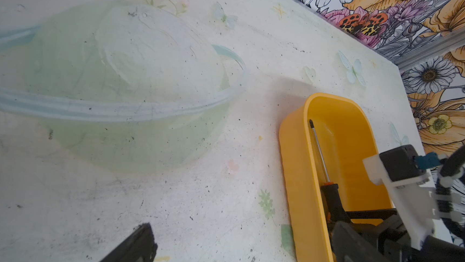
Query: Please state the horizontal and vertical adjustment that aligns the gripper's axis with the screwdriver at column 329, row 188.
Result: right: 128 millimetres; down: 106 millimetres
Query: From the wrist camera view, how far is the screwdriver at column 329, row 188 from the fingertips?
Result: 220 millimetres
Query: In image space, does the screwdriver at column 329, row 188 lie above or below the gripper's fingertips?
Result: above
